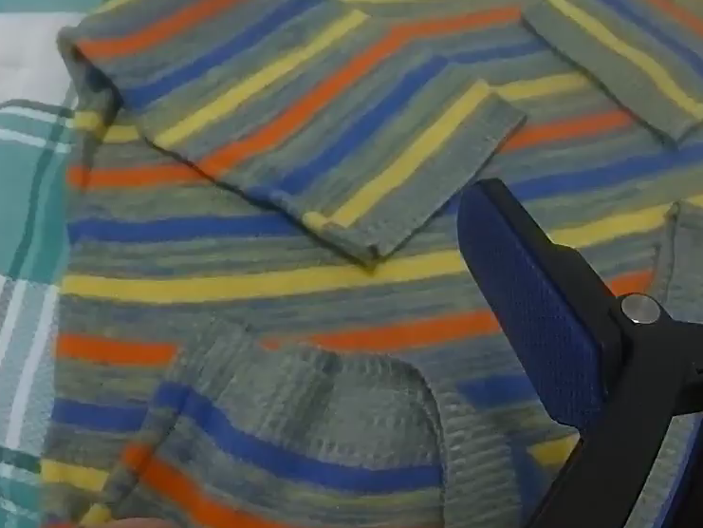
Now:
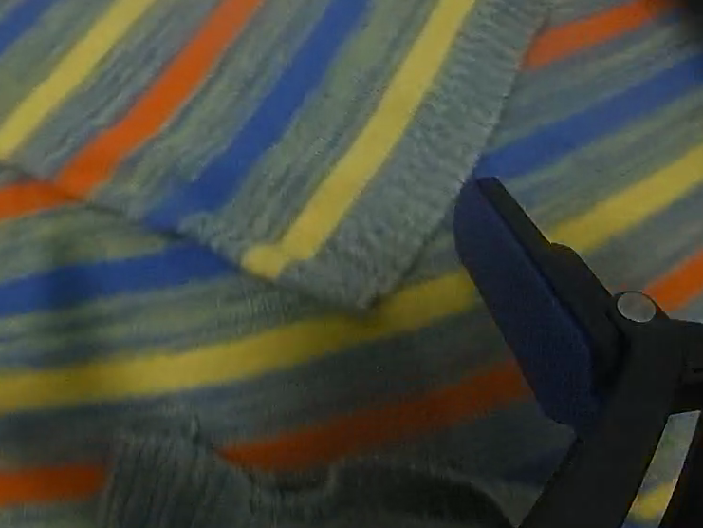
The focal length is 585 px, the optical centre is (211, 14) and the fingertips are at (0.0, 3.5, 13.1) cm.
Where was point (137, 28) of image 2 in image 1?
[266, 90]
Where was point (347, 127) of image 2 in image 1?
[380, 164]
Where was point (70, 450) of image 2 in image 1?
[158, 331]
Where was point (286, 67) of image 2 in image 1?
[352, 126]
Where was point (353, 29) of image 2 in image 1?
[396, 112]
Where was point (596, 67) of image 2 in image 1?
[553, 154]
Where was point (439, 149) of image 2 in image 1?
[433, 184]
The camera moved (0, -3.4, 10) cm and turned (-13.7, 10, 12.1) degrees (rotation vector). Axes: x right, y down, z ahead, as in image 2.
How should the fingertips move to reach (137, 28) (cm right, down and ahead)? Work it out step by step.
Match in image 1: (266, 90)
Lens distortion: small
Without the rotation = (266, 90) rotated by (13.7, -10, -12.1) degrees = (164, -52)
Disparity in y = -52 - 28 = -80 px
Pixels from centre = -52 - 14 = -66 px
Depth = (focal length × move down - pixels from centre × move ahead) / disparity = (585 × (-3.4) - (-66) × 10) / (-80) = (-1989 - (-660)) / (-80) = -1329 / (-80) = 16.6 cm
Right of the camera = (x - centre x) × depth / focal length = (137 - 211) × 16.6 / 585 = -2.1 cm
Down from the camera = (y - centre y) × depth / focal length = (28 - 14) × 16.6 / 585 = 0.4 cm
From the fingertips = (right, down, depth) - fingertips = (-2.1, 0.4, 16.6) - (0.0, 3.5, 13.1) = (-2.1, -3.1, 3.5) cm
Between the fingers? no
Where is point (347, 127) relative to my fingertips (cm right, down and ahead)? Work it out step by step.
Match in image 1: (380, 164)
Lens distortion: small
Without the rotation = (380, 164) rotated by (13.7, -10, -12.1) degrees = (283, -7)
Disparity in y = -7 - 127 = -134 px
Pixels from centre = -7 - 14 = -21 px
Depth = (focal length × move down - pixels from centre × move ahead) / disparity = (585 × (-3.4) - (-21) × 10) / (-134) = (-1989 - (-210)) / (-134) = -1779 / (-134) = 13.3 cm
Right of the camera = (x - centre x) × depth / focal length = (347 - 211) × 13.3 / 585 = 3.1 cm
Down from the camera = (y - centre y) × depth / focal length = (127 - 14) × 13.3 / 585 = 2.6 cm
From the fingertips = (right, down, depth) - fingertips = (3.1, 2.6, 13.3) - (0.0, 3.5, 13.1) = (3.1, -0.9, 0.2) cm
Between the fingers? maybe
